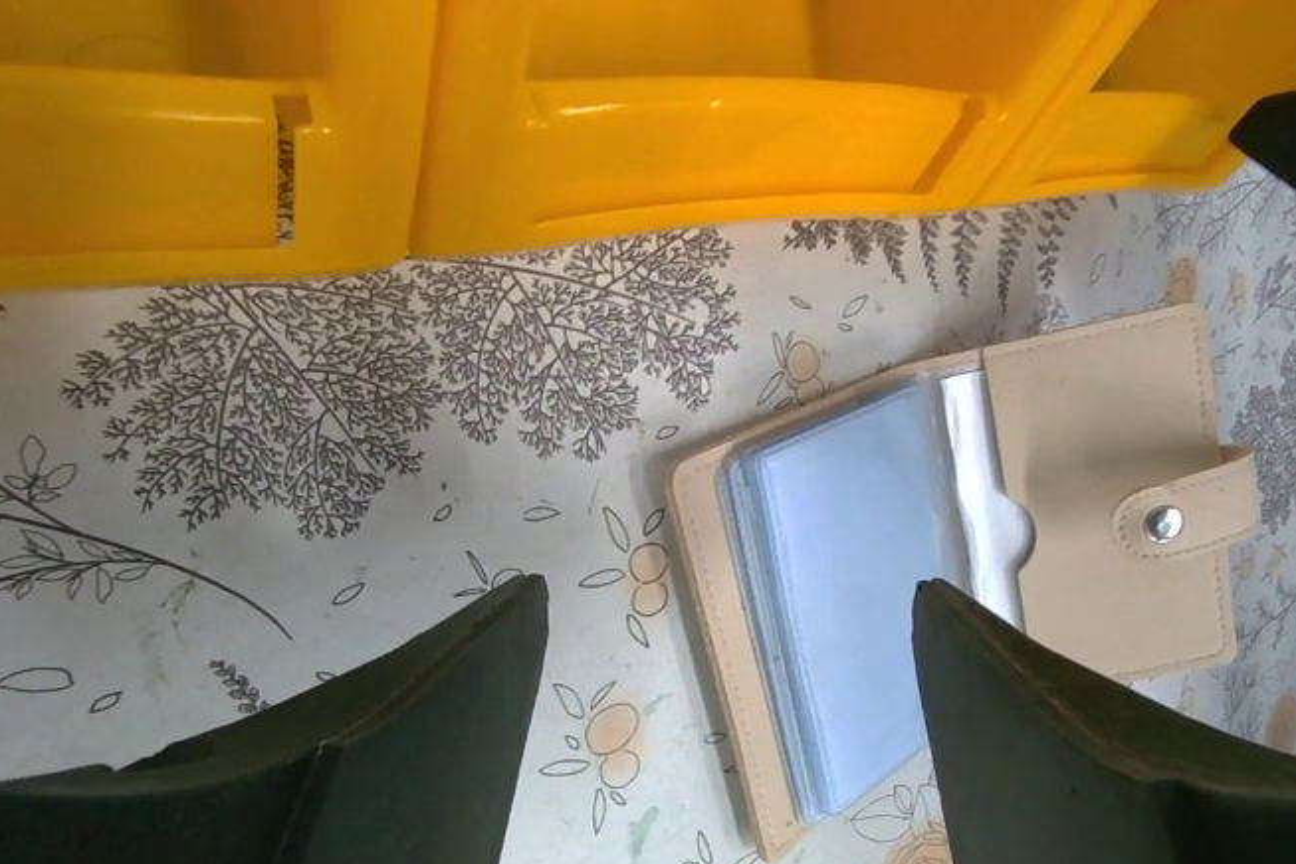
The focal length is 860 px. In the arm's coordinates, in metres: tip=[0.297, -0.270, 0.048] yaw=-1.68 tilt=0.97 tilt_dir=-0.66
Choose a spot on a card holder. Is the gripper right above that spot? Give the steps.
Card holder: at (1132, 490)
Where the gripper would land: (620, 559)
Gap right in the picture ≈ 0.133 m
Gap up in the picture ≈ 0.010 m
Picture right, in the arm's axes = (cos(yaw), sin(yaw)) = (cos(-1.68), sin(-1.68)) = (-0.109, -0.994)
Picture up, in the arm's axes = (-sin(yaw), cos(yaw)) = (0.994, -0.109)
Move = gap right * picture right + gap up * picture up = 0.133 * (-0.109, -0.994) + 0.010 * (0.994, -0.109) = (-0.005, -0.133) m
Goal = tip + move = (0.297, -0.270) + (-0.005, -0.133) = (0.292, -0.403) m
Distance to move = sqrt((-0.005)^2 + (-0.133)^2) = 0.133 m
Lined up (within 0.02 m)? 0.133 >= 0.02, so no
